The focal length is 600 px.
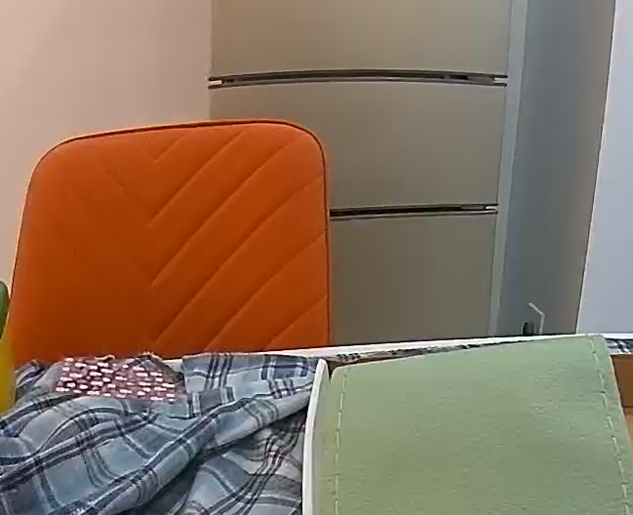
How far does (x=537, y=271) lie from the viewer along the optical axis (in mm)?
1449

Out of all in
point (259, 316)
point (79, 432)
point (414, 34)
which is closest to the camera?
point (79, 432)

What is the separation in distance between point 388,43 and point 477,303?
1.712 ft

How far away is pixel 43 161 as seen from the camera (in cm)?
60.4

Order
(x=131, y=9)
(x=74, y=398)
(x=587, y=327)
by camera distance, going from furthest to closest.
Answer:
(x=131, y=9) > (x=587, y=327) > (x=74, y=398)

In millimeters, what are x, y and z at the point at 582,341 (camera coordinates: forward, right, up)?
(126, 60, -18)

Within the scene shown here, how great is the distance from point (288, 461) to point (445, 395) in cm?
21.5

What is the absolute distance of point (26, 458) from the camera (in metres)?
0.262

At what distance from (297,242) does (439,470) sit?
1.373ft

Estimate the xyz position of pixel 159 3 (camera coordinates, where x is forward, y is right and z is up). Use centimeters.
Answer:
(138.7, -41.9, 64.9)

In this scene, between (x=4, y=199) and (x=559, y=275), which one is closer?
(x=559, y=275)

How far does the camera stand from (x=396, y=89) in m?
1.008

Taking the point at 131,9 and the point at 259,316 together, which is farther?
the point at 131,9

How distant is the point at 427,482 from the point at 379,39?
0.968 m

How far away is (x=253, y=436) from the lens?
0.350 metres

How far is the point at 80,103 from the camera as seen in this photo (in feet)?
4.712

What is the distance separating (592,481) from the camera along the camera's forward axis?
101mm

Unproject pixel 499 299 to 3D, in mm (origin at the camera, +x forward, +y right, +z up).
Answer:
(1688, 531, -117)

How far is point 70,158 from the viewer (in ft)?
1.935

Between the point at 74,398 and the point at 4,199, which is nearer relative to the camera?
the point at 74,398

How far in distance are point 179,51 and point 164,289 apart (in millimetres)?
1042

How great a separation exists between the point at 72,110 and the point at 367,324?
3.146 ft

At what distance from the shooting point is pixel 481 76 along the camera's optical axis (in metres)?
1.017
